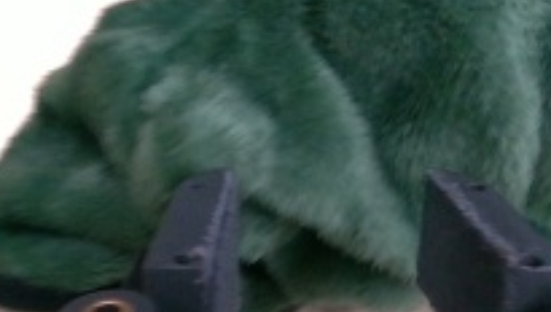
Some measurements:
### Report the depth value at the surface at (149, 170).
Approx. 13.8 centimetres.

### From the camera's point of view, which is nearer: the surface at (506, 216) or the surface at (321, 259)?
The surface at (506, 216).

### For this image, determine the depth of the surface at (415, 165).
Approx. 14.1 centimetres.

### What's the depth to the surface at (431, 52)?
Approx. 13.8 centimetres.

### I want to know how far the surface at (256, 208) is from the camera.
Approx. 14.1 centimetres.

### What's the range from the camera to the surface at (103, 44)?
Approx. 15.2 centimetres.

